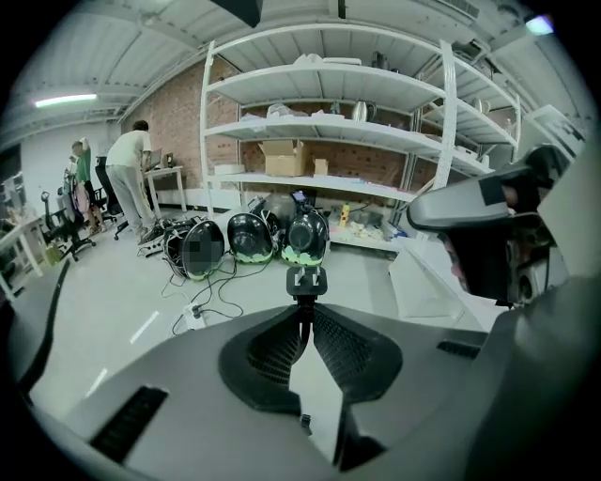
Of the spot at pixel x=220, y=209 and the spot at pixel x=208, y=239, the camera is farther from the spot at pixel x=220, y=209.
Looking through the camera, the spot at pixel x=358, y=209 is about 1.516 m away.
When the spot at pixel x=278, y=201 and the spot at pixel x=204, y=268 are compared by camera distance, the farther is the spot at pixel x=278, y=201.
